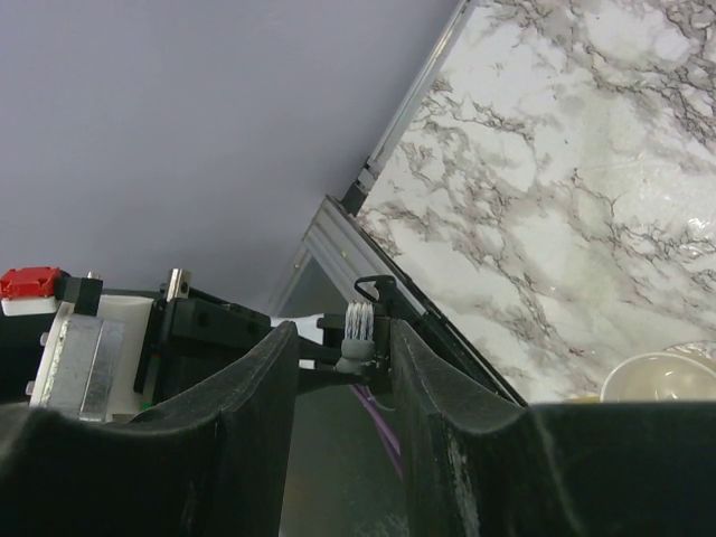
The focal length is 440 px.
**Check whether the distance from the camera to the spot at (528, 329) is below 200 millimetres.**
nope

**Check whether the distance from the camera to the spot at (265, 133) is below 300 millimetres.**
nope

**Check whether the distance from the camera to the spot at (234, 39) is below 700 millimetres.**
yep

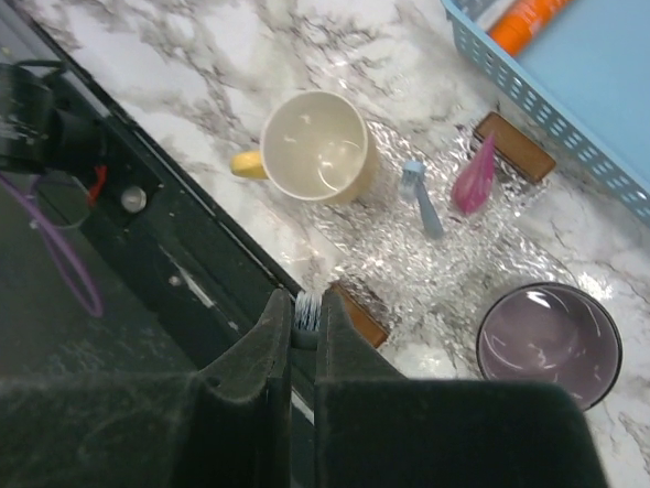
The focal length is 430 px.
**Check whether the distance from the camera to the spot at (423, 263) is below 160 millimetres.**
nope

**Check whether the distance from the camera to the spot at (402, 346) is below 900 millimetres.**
yep

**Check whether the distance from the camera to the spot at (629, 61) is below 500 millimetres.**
yep

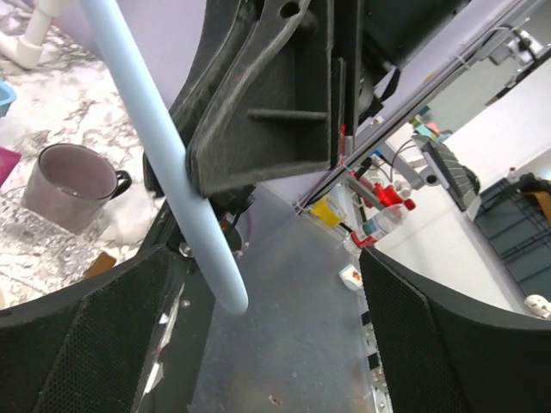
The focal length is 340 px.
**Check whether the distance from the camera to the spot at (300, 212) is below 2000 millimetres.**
yep

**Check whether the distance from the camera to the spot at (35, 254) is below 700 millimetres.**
yep

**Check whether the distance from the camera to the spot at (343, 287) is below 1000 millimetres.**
yep

